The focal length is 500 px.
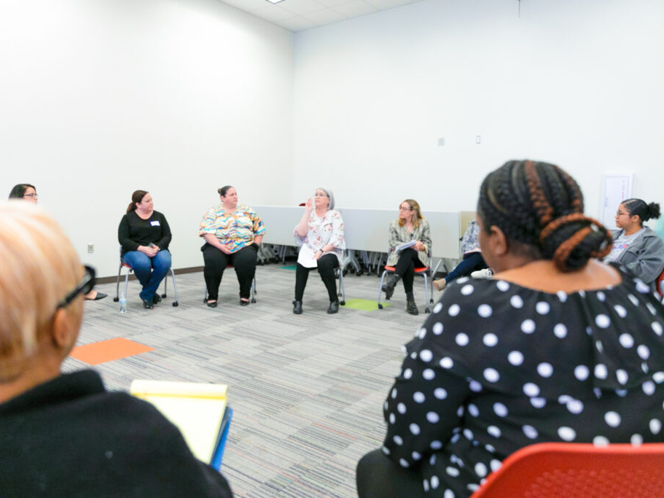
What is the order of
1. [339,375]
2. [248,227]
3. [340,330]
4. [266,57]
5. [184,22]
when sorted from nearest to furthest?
[339,375] < [340,330] < [248,227] < [184,22] < [266,57]

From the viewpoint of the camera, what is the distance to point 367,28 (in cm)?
725

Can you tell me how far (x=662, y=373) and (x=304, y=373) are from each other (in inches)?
90.9

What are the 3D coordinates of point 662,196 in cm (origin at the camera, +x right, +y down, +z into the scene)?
(351, -56, 536)

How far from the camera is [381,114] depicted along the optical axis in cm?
718

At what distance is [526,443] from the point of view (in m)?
0.80

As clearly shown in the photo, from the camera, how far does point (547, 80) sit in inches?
233

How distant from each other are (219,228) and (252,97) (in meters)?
3.27

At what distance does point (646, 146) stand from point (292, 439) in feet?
17.0

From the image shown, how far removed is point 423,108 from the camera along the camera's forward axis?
22.4 ft

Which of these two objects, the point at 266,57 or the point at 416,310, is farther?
the point at 266,57

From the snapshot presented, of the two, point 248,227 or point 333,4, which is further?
point 333,4

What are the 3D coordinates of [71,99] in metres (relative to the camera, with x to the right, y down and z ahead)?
(-2.79, -1.60, 5.27)

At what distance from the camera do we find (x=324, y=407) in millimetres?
2510

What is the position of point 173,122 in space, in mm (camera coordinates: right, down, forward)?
(-2019, -1619, 6315)

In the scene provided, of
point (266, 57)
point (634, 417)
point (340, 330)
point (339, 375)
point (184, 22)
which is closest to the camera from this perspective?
point (634, 417)

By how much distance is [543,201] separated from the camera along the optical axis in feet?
2.95

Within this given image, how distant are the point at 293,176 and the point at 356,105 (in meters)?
1.59

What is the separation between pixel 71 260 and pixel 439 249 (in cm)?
548

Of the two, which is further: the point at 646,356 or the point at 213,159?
the point at 213,159

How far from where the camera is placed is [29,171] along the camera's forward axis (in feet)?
16.3

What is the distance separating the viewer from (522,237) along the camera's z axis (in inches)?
36.4

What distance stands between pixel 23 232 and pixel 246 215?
4.45m
